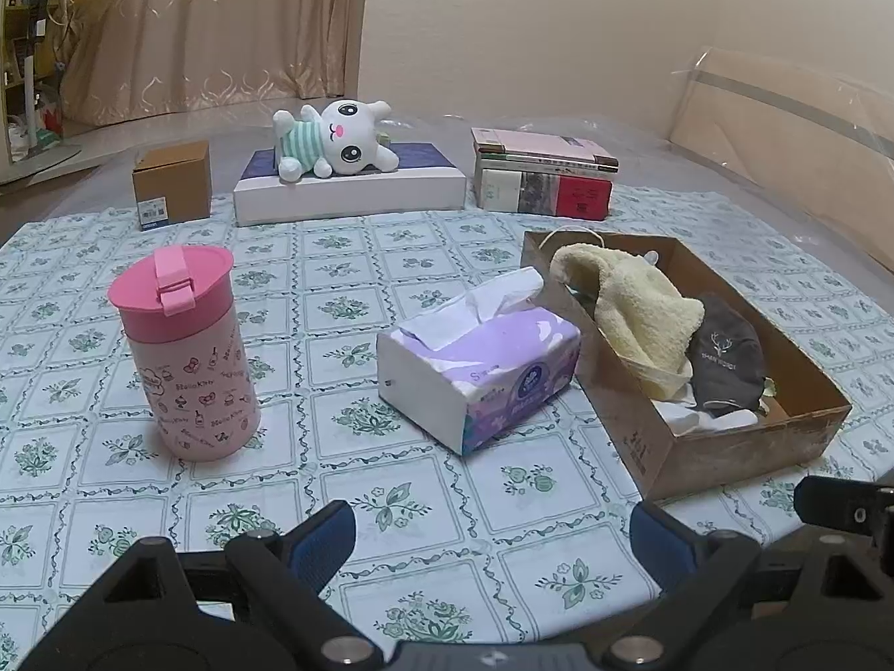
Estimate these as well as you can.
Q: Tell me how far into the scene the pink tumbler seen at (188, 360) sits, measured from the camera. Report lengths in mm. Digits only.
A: 279
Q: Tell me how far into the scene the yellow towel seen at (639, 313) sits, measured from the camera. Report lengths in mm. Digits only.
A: 398
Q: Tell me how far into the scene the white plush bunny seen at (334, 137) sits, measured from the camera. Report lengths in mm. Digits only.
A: 638
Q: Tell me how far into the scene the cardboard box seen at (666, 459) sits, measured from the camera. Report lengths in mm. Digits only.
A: 320
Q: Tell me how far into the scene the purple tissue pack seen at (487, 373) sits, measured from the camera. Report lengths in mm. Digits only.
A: 337
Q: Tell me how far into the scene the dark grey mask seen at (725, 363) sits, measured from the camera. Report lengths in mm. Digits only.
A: 401
